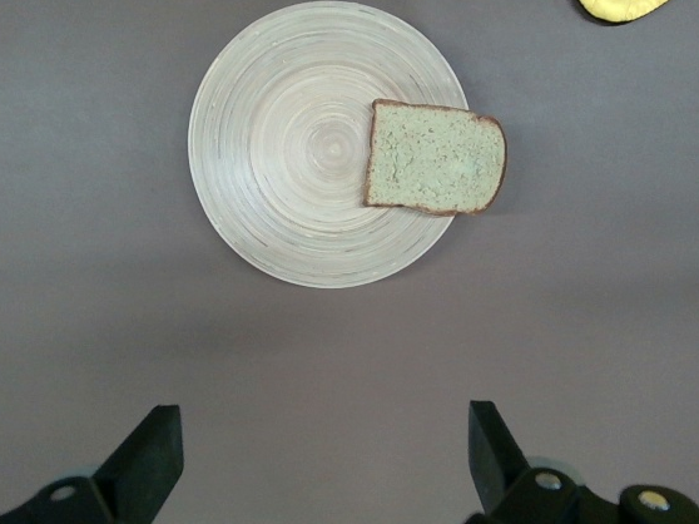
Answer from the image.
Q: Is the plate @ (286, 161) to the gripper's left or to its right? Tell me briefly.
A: Left, that's it.
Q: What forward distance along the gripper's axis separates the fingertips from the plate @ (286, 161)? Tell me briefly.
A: 0.389 meters along the approach axis.
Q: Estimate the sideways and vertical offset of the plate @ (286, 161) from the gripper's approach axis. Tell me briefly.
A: You'd move 0.071 meters to the left and 0.104 meters up.
